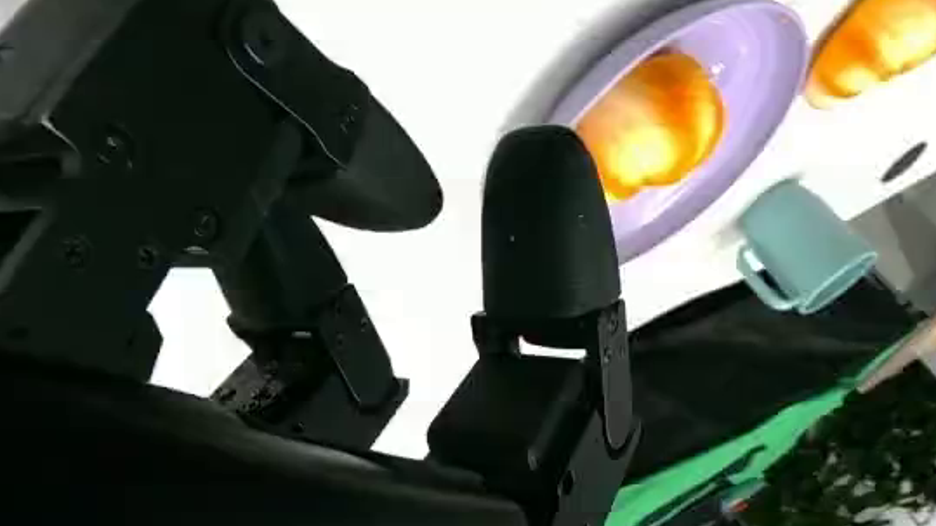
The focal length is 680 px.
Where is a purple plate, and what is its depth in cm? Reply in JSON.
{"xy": [747, 40], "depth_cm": 36.0}
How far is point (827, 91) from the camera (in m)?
0.434
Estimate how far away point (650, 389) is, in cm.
97.9
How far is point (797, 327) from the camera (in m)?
1.116
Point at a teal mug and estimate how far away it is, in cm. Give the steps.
Location: (806, 249)
Endpoints: (749, 207), (839, 296)
Size in pixels = sqrt((839 - 749)^2 + (296 - 207)^2) = 127 px
Actual size: about 11.2 cm
Depth = focal length * actual size / size in pixels = 680 * 11.2 / 127 = 60.0 cm
